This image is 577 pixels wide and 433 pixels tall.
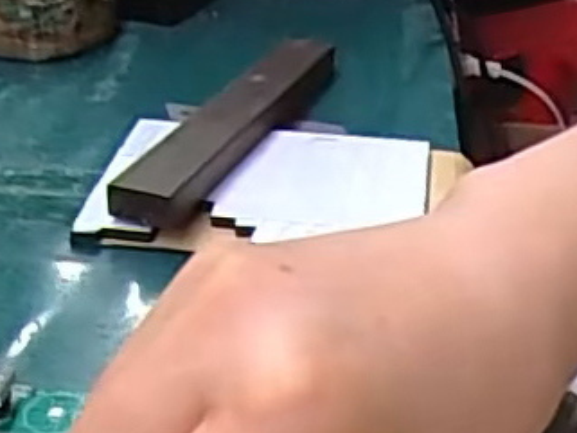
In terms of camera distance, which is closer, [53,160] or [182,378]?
[182,378]

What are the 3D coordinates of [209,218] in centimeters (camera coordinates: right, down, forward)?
(-3.3, 0.1, 44.4)

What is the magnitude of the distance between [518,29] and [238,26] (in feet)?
2.996

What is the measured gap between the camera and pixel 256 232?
0.433 m

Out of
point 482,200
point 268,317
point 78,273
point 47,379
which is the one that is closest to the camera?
point 268,317

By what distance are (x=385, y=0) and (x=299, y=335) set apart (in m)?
0.554

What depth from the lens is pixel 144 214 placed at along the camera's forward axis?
423 mm

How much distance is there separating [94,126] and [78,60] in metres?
0.075

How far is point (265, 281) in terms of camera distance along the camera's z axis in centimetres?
18.9

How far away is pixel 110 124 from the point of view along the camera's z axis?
533 millimetres

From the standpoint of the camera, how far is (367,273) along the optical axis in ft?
0.662

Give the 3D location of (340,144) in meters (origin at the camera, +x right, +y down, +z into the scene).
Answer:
(0.025, -0.034, 0.500)

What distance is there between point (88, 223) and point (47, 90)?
151 mm

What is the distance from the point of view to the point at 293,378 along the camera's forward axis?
0.573 ft

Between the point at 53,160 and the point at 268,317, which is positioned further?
the point at 53,160

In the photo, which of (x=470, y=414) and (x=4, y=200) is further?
(x=4, y=200)

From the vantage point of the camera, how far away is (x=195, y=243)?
0.431 metres

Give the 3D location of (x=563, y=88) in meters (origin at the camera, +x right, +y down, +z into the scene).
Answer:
(0.416, -0.193, 1.621)

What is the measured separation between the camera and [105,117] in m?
0.538

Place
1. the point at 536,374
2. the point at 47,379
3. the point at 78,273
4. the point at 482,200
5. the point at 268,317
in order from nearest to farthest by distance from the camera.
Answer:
1. the point at 268,317
2. the point at 536,374
3. the point at 482,200
4. the point at 47,379
5. the point at 78,273

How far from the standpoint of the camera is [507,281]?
0.216m

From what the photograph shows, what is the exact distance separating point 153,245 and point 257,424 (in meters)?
0.258
